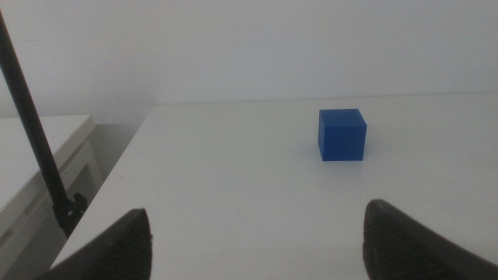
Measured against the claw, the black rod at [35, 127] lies left.
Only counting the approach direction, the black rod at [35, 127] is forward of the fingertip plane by 30 centimeters.
